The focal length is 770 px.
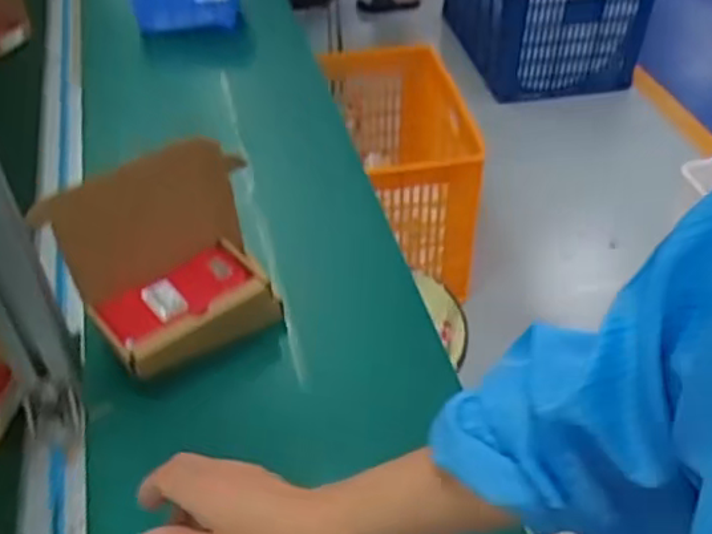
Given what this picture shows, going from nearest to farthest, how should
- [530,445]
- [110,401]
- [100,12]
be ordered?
[530,445] < [110,401] < [100,12]

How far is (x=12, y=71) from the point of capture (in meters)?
1.22

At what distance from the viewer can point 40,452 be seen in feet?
1.98

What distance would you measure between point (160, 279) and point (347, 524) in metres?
0.33

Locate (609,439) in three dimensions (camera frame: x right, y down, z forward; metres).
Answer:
(0.121, 0.082, 0.361)

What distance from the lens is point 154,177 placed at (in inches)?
25.68

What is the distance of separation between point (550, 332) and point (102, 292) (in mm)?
419

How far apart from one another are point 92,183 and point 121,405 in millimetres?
185

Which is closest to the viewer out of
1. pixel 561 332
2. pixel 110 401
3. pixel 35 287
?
pixel 561 332

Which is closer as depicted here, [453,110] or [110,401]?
[110,401]

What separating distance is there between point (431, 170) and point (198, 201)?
1047 millimetres

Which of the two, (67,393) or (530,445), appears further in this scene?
(67,393)

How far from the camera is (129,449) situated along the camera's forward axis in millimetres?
637

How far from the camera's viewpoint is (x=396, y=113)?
2.37 m

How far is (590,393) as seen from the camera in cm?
36.5

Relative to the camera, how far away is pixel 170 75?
1332 millimetres

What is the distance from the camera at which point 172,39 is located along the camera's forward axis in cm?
123.3

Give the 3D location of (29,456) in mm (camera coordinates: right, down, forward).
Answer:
(-249, 145, 603)

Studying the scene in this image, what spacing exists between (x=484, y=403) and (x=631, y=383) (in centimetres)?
8.5

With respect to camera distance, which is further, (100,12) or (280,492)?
(100,12)

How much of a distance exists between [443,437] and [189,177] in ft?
1.18

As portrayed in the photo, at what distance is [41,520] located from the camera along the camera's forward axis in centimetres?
57.0

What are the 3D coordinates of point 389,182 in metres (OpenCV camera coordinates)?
(0.075, -0.187, 1.697)
